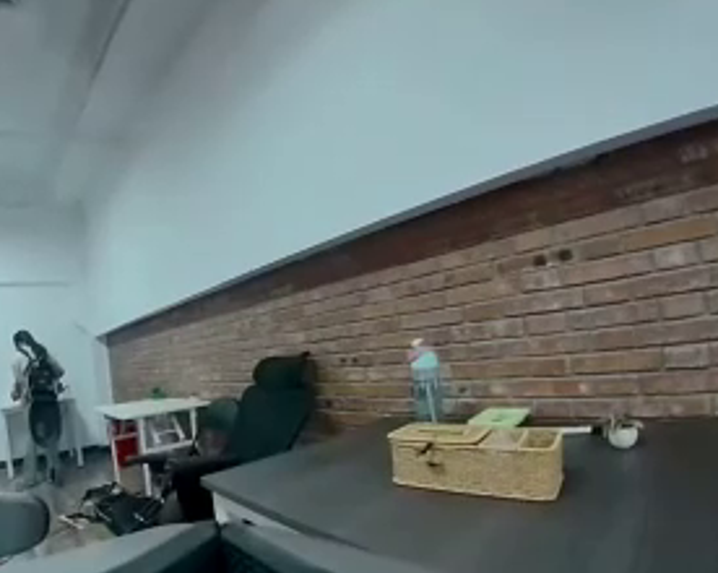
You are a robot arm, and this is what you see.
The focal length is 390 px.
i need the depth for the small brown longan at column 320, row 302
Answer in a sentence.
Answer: There isn't a small brown longan in this view.
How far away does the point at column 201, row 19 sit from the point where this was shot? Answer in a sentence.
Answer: From where the picture was taken, the point at column 201, row 19 is about 2.16 m away.
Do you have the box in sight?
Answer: Yep
